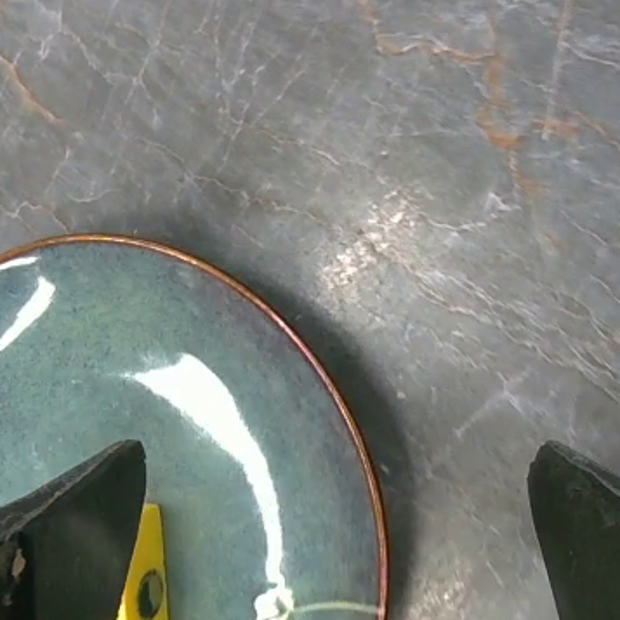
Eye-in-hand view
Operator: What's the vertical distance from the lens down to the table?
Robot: 22.3 centimetres
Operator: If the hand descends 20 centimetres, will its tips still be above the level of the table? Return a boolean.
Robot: false
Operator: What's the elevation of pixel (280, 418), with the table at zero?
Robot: 1.7 centimetres
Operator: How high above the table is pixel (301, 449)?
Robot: 1.8 centimetres
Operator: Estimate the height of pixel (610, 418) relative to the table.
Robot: 0.0 centimetres
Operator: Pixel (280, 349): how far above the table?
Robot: 2.3 centimetres
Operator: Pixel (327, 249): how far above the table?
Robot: 0.0 centimetres
